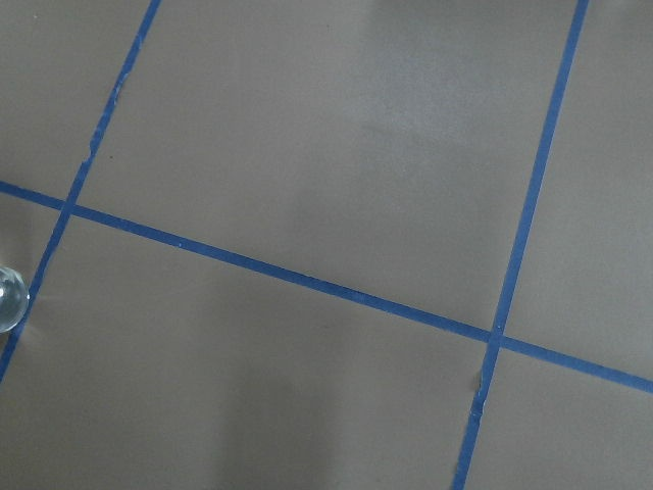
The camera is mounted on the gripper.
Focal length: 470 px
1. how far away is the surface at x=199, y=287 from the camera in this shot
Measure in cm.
41.9 centimeters
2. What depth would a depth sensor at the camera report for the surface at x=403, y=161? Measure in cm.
43.2 centimeters
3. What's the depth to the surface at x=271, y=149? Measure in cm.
43.9 centimeters
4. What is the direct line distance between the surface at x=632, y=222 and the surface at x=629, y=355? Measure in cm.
11.6 centimeters
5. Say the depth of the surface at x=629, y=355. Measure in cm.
39.6 centimeters
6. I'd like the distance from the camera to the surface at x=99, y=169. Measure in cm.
44.1 centimeters
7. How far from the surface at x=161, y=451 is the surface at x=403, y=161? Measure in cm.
32.8 centimeters
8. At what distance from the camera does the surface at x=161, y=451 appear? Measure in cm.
39.6 centimeters
